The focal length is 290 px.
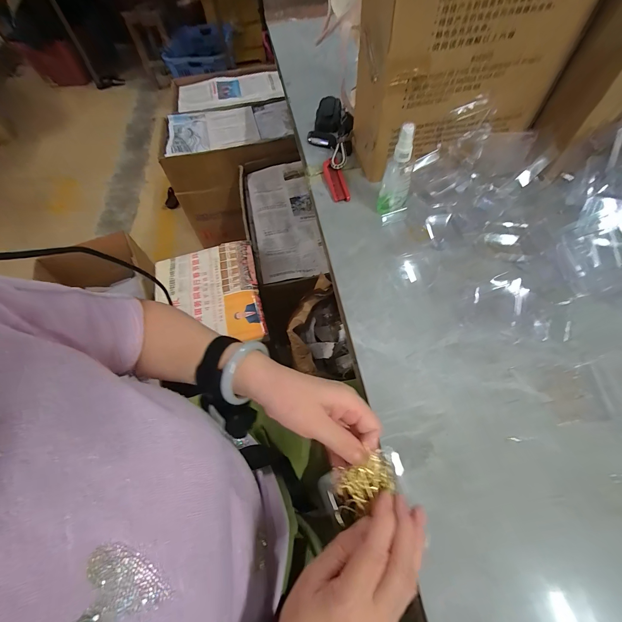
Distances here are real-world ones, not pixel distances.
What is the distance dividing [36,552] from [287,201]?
41.48 inches

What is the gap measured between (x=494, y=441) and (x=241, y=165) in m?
1.21

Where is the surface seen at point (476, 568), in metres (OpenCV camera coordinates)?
(0.151, 0.235, 0.266)

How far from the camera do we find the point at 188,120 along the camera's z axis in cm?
125.6

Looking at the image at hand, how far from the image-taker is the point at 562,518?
278 millimetres

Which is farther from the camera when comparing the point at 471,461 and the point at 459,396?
the point at 459,396

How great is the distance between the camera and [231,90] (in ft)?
4.65

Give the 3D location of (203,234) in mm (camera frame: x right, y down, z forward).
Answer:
(-575, -408, 1554)

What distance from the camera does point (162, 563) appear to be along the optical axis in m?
0.18

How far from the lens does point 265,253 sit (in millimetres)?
942

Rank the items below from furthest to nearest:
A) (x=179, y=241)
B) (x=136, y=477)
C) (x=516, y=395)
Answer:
(x=179, y=241) → (x=516, y=395) → (x=136, y=477)

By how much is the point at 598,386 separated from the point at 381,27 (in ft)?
1.68

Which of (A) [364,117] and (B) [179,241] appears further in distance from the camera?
(B) [179,241]

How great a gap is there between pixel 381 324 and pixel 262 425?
0.787ft

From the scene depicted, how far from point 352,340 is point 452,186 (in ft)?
1.05

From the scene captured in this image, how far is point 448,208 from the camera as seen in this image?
1.573 ft

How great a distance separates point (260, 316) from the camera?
2.402ft

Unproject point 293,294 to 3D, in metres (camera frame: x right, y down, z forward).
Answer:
(-0.052, -0.049, 0.859)

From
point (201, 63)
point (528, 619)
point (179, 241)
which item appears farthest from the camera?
point (201, 63)

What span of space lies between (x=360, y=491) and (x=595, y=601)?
0.728ft

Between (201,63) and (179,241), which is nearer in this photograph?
(179,241)

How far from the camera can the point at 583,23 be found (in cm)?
39.3

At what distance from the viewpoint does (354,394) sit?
0.27 meters
